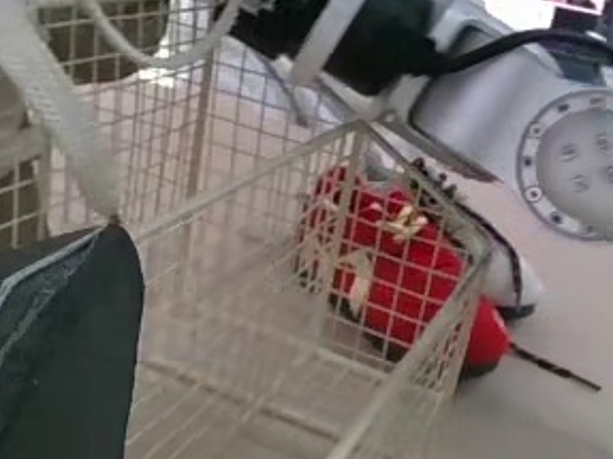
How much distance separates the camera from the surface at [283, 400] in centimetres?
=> Around 39.0 cm.
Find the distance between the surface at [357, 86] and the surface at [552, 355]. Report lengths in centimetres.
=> Around 24.1 cm.
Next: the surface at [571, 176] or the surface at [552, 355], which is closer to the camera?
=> The surface at [571, 176].
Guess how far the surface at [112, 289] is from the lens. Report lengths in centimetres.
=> Around 8.8 cm.
